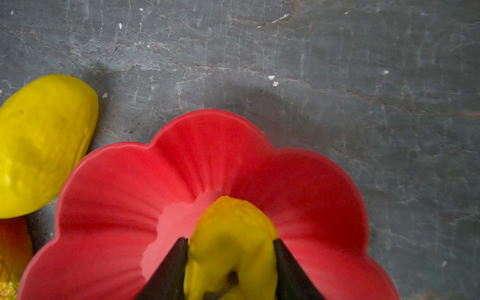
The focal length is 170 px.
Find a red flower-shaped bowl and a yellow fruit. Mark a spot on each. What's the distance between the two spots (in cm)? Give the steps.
Red flower-shaped bowl: pixel (139, 192), depth: about 14.5 cm
Yellow fruit: pixel (49, 115), depth: about 13.4 cm
Gap across the image: about 9.0 cm
Depth gap = 14.5 - 13.4 = 1.1 cm
Distance = sqrt(gap across the image^2 + depth gap^2) = sqrt(9.0^2 + 1.1^2) = 9.1 cm
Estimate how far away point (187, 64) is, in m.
0.168
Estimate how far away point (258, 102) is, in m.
0.165
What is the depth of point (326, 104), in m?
0.163
